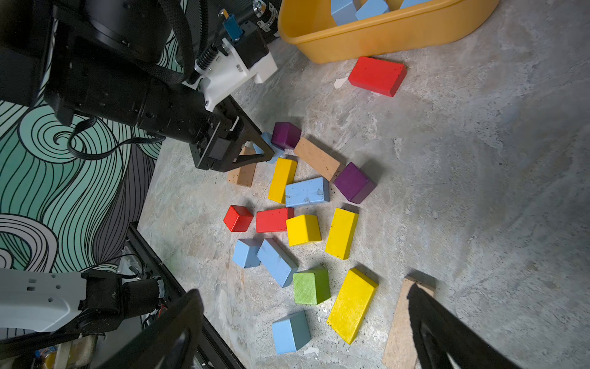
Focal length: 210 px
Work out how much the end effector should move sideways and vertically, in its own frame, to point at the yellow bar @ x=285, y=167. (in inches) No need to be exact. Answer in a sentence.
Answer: In the gripper frame, pointing the fingers straight at the yellow bar @ x=285, y=167 calls for a shift of 1 inch to the left and 1 inch down.
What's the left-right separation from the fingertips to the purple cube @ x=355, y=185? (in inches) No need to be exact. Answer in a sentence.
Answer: The lateral move that lines the hand up with the purple cube @ x=355, y=185 is 2 inches to the right.
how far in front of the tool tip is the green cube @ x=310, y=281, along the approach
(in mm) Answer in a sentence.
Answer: Counting only the direction the gripper points, the green cube @ x=310, y=281 is ahead of the jaw tips by 95 millimeters.
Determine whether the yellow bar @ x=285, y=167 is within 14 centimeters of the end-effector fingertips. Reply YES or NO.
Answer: NO
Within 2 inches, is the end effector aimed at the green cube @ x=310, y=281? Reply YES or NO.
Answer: NO
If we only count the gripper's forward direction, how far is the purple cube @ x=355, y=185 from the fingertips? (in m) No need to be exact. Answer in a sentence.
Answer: Along the gripper's pointing direction, the purple cube @ x=355, y=185 lies ahead of the fingertips by 0.13 meters.
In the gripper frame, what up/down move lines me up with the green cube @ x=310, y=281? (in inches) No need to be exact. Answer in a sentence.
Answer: The up/down move of the end effector in its own frame that lines it up with the green cube @ x=310, y=281 is 4 inches down.
